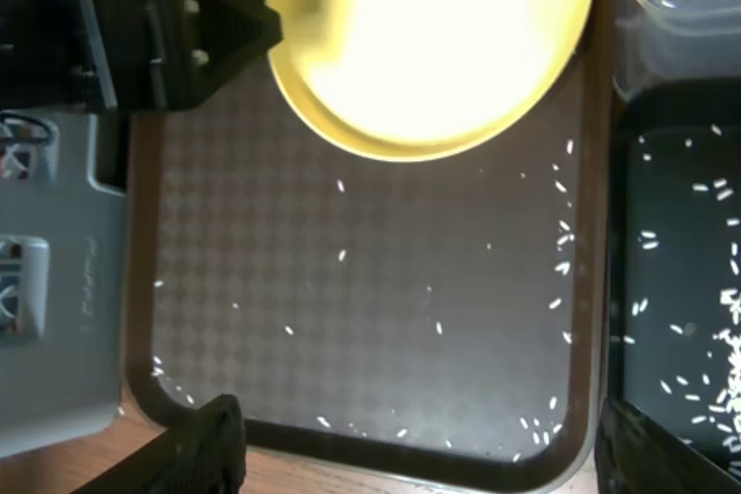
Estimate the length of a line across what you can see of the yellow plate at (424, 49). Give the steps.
True size ≈ 16.7 cm
Edges: (271, 59), (567, 59)
Size in pixels = 567 - 271 = 296 px
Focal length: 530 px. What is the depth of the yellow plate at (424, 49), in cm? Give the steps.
Depth = focal length · true size / size in pixels = 530 · 16.7 / 296 = 29.9 cm
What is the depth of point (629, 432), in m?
0.087
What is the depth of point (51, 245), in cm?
31.7
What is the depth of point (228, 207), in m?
0.338
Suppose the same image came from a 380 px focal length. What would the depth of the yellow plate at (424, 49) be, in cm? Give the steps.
Depth = focal length · true size / size in pixels = 380 · 16.7 / 296 = 21.4 cm
